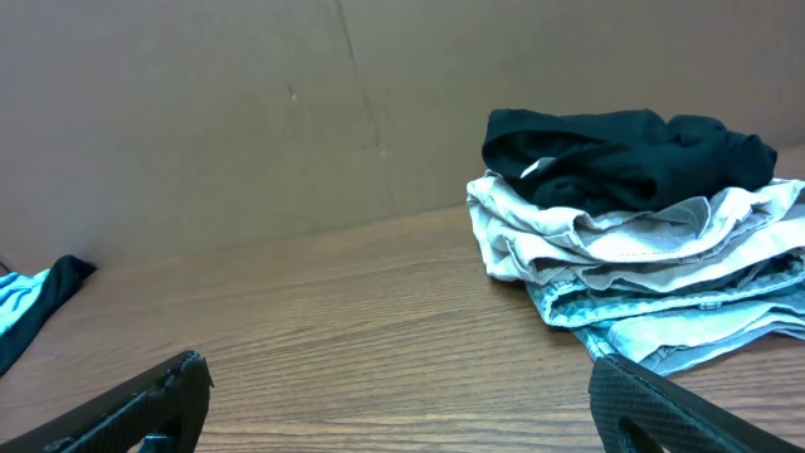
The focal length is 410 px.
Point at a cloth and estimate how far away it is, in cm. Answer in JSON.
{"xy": [546, 246], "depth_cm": 32.1}
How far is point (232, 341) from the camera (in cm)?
46.4
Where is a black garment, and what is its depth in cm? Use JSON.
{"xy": [635, 162], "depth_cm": 30.3}
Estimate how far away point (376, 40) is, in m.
0.528
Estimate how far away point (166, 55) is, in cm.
56.5
